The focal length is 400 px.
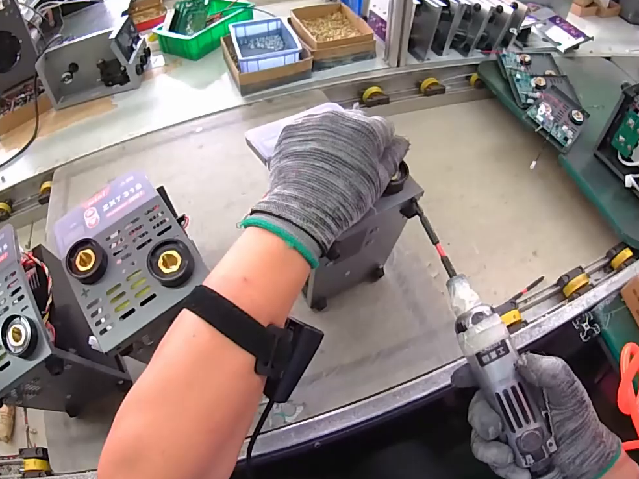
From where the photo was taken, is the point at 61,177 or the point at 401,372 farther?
the point at 61,177

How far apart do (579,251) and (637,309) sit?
193 mm

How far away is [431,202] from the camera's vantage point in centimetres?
72.8

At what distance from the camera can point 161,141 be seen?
714mm

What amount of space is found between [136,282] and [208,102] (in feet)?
1.953

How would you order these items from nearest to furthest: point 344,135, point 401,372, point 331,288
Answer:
point 344,135 < point 401,372 < point 331,288

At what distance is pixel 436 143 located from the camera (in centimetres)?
84.0

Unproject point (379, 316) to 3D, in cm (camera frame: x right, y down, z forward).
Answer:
(7.8, 10.0, 51.1)

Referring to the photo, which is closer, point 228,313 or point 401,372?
point 228,313

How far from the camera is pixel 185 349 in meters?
0.237

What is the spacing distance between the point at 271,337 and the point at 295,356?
0.055 metres

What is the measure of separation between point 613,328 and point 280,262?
0.520 m

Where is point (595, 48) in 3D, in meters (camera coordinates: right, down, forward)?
(0.881, -0.615, 0.945)

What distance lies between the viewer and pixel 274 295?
0.878 feet

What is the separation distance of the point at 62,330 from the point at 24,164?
0.613m

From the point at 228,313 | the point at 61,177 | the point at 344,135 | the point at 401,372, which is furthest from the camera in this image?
the point at 61,177

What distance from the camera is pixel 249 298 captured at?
0.261 m

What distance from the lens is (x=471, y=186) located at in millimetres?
738

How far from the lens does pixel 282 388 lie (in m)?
0.306

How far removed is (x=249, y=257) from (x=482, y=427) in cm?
22.3

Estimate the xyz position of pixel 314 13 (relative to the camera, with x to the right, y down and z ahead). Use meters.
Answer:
(-0.020, -0.581, 0.908)

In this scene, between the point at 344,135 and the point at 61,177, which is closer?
the point at 344,135

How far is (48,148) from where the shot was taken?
73.7cm
